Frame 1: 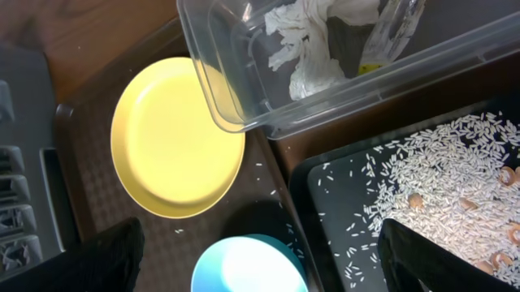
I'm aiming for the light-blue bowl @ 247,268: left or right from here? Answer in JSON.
{"estimate": "left"}

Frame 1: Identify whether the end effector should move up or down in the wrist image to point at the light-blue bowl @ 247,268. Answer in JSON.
{"estimate": "down"}

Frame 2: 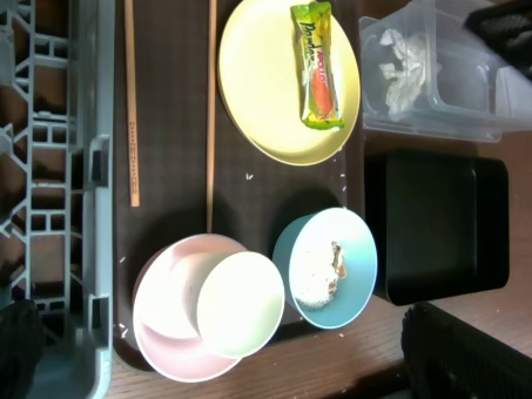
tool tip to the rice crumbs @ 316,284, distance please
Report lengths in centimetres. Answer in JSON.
{"estimate_cm": 34.7}

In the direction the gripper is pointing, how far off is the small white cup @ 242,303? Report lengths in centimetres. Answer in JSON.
{"estimate_cm": 15.0}

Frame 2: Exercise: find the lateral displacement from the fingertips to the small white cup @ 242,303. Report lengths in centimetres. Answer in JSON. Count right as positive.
{"right_cm": 1.8}

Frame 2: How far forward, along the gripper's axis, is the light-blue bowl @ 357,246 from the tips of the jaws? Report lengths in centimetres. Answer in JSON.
{"estimate_cm": 28.3}

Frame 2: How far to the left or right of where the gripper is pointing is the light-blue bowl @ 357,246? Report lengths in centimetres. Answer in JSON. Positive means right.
{"right_cm": 15.5}

